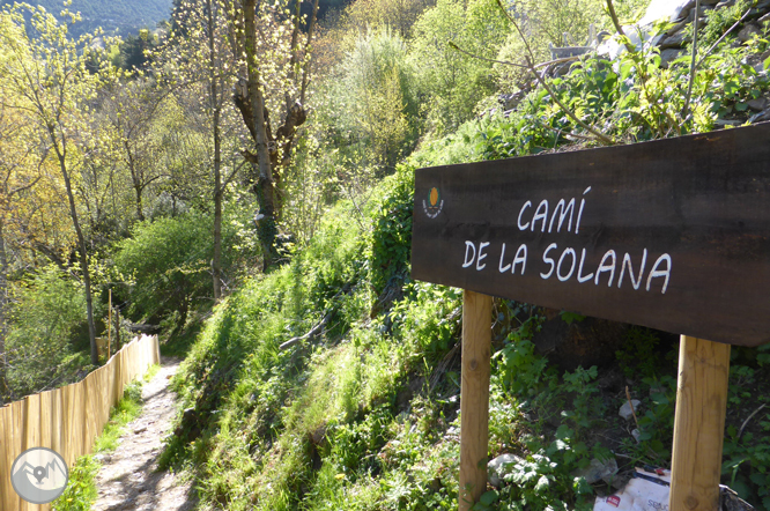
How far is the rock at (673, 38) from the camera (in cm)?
397.1
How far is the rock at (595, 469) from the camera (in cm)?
214.8
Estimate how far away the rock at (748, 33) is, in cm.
346.1
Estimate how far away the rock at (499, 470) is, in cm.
244.7
